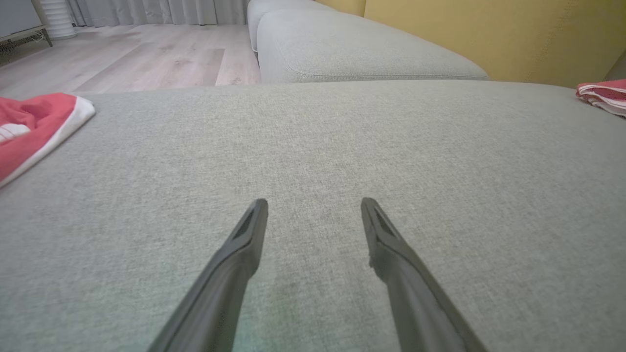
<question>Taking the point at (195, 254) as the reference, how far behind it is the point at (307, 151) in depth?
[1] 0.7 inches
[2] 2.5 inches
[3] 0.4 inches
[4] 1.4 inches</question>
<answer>2</answer>
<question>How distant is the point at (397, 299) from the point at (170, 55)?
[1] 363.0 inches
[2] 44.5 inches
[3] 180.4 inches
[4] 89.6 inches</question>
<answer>4</answer>
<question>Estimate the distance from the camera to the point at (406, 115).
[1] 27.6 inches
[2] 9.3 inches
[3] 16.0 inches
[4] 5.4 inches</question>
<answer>2</answer>
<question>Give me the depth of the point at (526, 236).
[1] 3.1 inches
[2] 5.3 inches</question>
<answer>2</answer>
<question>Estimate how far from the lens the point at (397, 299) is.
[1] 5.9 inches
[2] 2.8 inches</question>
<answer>2</answer>
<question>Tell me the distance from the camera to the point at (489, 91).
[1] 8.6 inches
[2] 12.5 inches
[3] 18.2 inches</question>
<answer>2</answer>
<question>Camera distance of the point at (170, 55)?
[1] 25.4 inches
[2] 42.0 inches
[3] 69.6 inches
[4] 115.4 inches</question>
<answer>3</answer>
